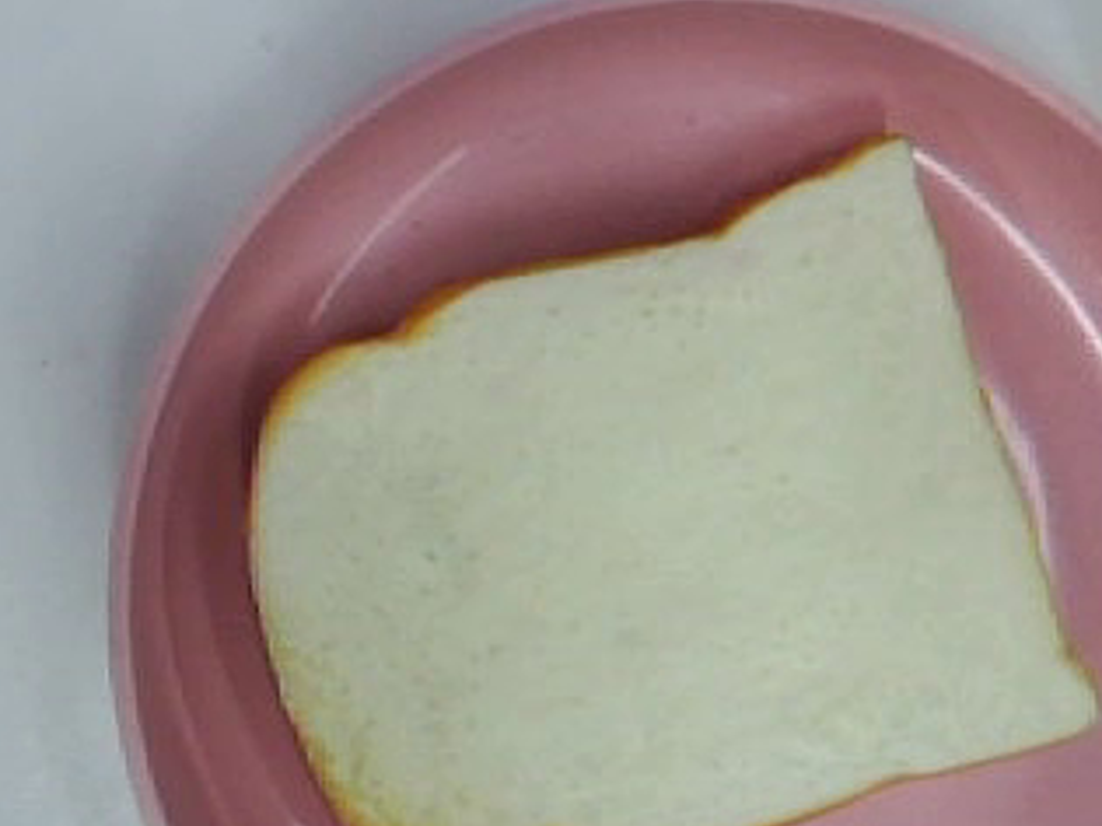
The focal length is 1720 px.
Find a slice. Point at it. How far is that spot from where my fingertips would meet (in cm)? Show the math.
Where the fingertips would meet: pixel (537, 821), depth ≈ 12.1 cm
Slice: pixel (641, 551), depth ≈ 28.8 cm
Forward = object depth - fingertip depth = 28.8 - 12.1 = 16.7 cm
Right of the fingertips ≈ 1.7 cm
Down from the fingertips ≈ -0.1 cm
Distance = sqrt(forward^2 + right^2 + down^2) = sqrt(16.7^2 + 1.7^2 + (-0.1)^2) = 16.8 cm
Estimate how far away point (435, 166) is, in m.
0.301
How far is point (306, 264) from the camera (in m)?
0.295
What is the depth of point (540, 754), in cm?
28.5
